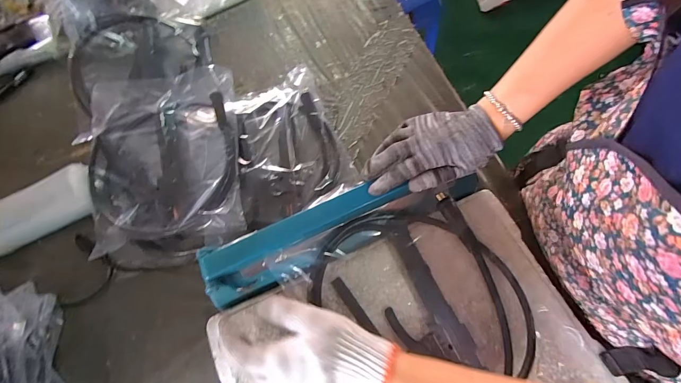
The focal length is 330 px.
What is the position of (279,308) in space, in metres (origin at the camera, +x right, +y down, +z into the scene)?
(-0.059, 0.115, 0.321)

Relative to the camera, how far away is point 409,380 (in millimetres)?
266

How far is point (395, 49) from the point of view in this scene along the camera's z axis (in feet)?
2.085

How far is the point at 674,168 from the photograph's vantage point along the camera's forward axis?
0.605 feet

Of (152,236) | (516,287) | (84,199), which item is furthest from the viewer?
(84,199)

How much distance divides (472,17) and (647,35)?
157.4cm

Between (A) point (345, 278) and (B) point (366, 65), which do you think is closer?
(A) point (345, 278)

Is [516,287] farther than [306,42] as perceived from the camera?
No

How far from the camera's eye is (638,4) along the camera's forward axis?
275 millimetres

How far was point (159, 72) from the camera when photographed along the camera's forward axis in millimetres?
594

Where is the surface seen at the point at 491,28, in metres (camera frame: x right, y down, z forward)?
(0.740, -0.800, 1.612)

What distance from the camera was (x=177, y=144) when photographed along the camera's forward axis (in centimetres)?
53.1

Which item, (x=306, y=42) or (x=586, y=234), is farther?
(x=306, y=42)

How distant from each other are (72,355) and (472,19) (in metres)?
1.901

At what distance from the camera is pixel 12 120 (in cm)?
61.0

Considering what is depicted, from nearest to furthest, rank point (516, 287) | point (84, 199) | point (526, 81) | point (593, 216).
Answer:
point (593, 216)
point (526, 81)
point (516, 287)
point (84, 199)

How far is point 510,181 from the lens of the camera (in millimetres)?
522

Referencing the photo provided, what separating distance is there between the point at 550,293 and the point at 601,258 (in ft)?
0.598

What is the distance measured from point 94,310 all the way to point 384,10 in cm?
73.0

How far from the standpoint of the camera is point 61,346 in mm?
455

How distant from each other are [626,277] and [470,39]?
5.450 ft

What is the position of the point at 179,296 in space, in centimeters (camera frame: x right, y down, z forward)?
(-23.2, 15.1, 47.3)

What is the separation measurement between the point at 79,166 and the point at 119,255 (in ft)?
0.572
